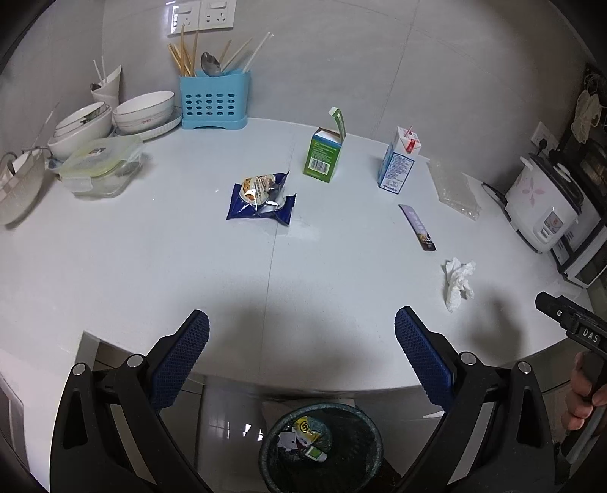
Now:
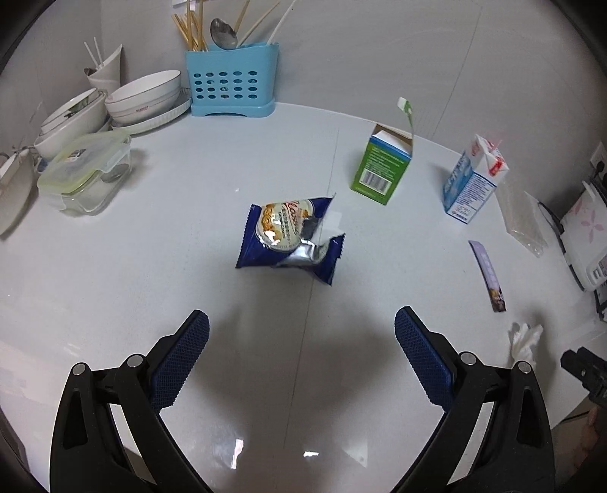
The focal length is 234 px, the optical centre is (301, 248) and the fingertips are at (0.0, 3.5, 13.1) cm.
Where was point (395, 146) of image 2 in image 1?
[329, 139]
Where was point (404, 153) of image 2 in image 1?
[336, 143]
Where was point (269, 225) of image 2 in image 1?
[248, 190]
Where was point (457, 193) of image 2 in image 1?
[385, 171]
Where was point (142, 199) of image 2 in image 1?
[151, 186]
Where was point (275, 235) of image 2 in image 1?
[251, 196]
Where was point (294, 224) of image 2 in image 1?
[264, 188]
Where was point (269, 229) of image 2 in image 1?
[248, 192]
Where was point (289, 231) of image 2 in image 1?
[261, 193]
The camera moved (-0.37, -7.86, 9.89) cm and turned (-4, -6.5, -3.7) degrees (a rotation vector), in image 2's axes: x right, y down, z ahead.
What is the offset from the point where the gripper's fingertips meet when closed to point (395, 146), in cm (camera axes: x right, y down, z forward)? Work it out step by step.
Match in image 1: (329, 139)
Lens distortion: too large to triangulate
Depth by eye ≈ 19.9 cm
Right of the camera ≈ 9.2 cm
Down from the camera ≈ -10.0 cm
Offset = (right, down, depth) − fingertips = (9.2, -10.0, 19.9) − (0.0, 3.5, 13.1) = (9.2, -13.5, 6.8) cm
Would the fingertips close on that exact spot? no
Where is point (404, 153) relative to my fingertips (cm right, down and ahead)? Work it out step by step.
Match in image 1: (336, 143)
Lens distortion: too large to triangulate
Depth by eye ≈ 19.8 cm
Right of the camera ≈ 10.1 cm
Down from the camera ≈ -9.3 cm
Offset = (right, down, depth) − fingertips = (10.1, -9.3, 19.8) − (0.0, 3.5, 13.1) = (10.1, -12.8, 6.7) cm
Would the fingertips close on that exact spot? no
